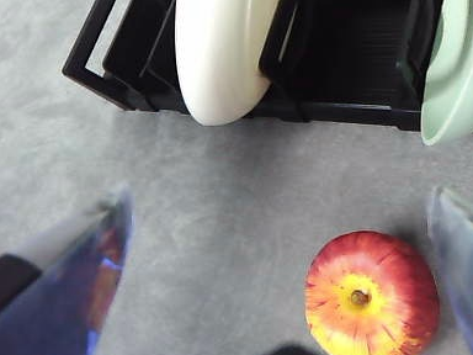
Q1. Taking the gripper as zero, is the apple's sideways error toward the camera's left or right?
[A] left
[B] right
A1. B

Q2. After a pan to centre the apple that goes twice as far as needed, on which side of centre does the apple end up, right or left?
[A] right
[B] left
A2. B

